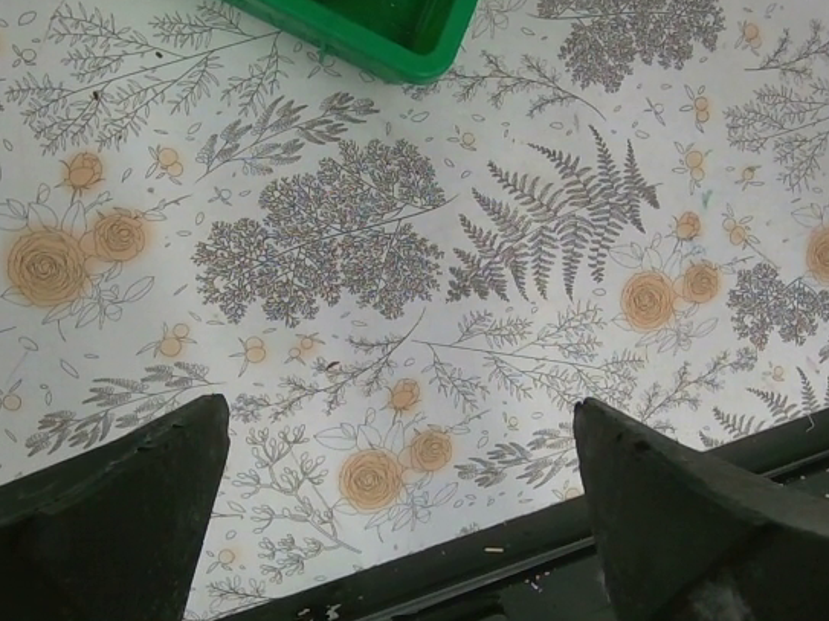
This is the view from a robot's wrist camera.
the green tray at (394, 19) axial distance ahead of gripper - 278 mm
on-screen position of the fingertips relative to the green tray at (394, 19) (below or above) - below
